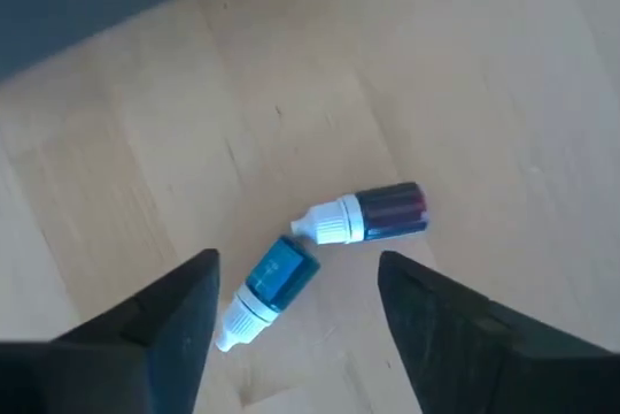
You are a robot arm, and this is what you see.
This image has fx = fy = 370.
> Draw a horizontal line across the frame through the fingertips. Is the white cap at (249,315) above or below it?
below
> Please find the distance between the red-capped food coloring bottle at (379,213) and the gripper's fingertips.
approx. 37 mm
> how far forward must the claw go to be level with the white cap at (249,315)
approx. 9 mm
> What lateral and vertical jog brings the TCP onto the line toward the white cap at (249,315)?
17 mm to the left and 23 mm down
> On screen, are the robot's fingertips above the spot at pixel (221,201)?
no
